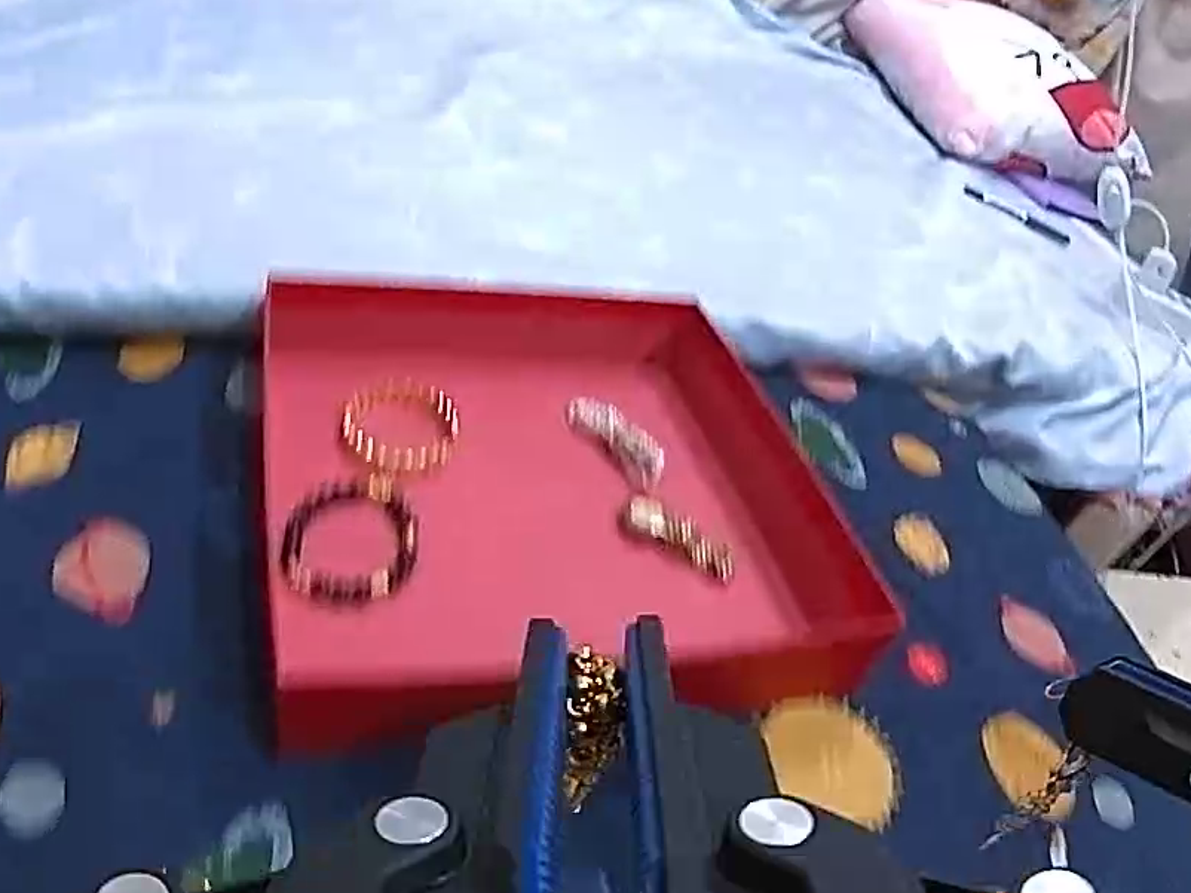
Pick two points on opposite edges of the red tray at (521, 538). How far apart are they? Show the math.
True span ≈ 24.7 cm
Edges: (264, 518), (815, 478)
Span in the image = √((815 - 264)² + (518 - 478)²) = 552 px
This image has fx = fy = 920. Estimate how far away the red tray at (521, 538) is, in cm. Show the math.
Distance from the camera = focal length · true span / span in the image = 920 · 24.7 / 552 = 41.2 cm
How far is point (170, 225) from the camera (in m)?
0.46
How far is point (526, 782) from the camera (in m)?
0.09
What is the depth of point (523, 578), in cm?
38.2
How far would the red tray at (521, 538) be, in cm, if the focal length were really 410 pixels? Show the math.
Distance from the camera = focal length · true span / span in the image = 410 · 24.7 / 552 = 18.3 cm
